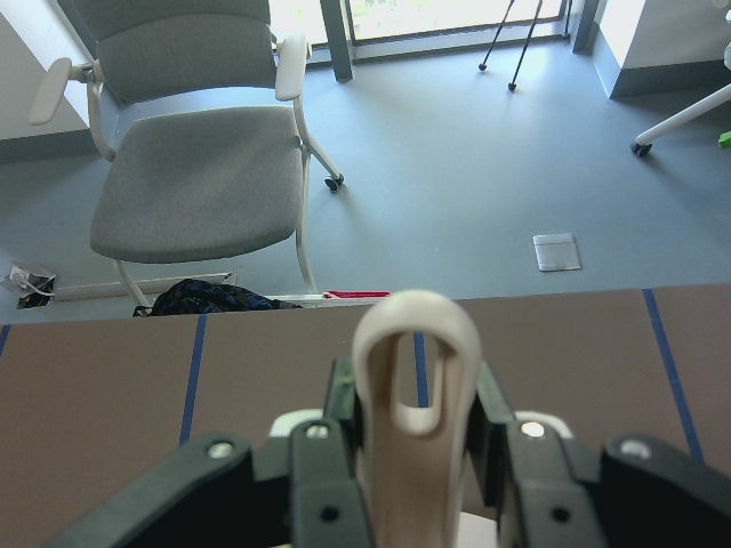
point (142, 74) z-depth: 4 feet
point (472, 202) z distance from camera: 5 feet
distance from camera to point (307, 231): 5 feet
